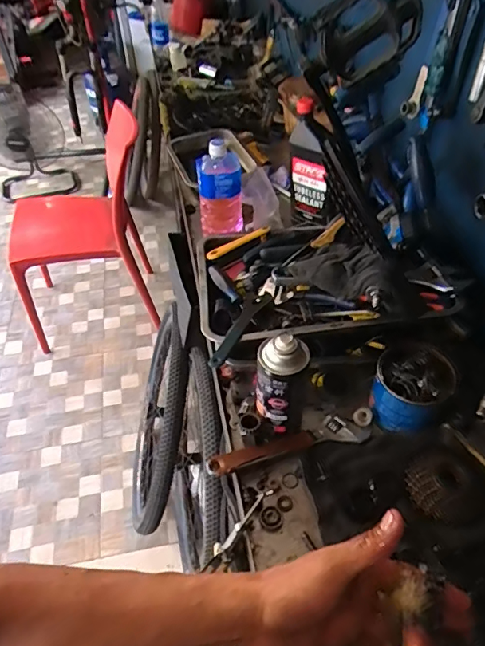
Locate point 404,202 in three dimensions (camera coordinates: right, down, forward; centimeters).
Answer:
(28.3, -20.9, 82.8)

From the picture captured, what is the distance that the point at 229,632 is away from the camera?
1.103 ft

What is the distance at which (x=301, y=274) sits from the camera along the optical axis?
0.706 m

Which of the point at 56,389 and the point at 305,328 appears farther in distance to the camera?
the point at 56,389

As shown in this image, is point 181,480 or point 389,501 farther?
point 181,480

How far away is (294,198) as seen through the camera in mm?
1008

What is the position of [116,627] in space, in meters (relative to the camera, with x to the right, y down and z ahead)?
(-0.090, 0.216, 0.337)

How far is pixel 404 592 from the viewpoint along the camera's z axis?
34.9 cm

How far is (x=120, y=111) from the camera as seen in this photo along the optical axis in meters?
1.711

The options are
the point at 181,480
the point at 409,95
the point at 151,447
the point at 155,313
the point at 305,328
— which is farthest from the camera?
the point at 155,313

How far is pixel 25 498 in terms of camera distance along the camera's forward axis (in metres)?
1.533

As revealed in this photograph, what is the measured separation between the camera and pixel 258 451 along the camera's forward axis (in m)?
0.631

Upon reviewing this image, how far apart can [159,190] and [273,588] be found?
2546 mm

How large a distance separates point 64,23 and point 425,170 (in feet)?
5.467

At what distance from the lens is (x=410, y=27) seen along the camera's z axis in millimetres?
460

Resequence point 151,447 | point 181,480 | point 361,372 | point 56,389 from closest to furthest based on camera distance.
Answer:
point 361,372 → point 181,480 → point 151,447 → point 56,389

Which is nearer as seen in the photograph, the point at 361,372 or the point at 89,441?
the point at 361,372

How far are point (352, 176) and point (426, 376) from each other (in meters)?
0.284

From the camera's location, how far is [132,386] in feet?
6.004

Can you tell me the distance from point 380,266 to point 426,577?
1.347 feet

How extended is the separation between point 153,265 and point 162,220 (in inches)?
14.24

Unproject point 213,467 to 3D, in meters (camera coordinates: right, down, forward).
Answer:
(-0.038, 0.188, 0.615)

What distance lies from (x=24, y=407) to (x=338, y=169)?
1.610 m
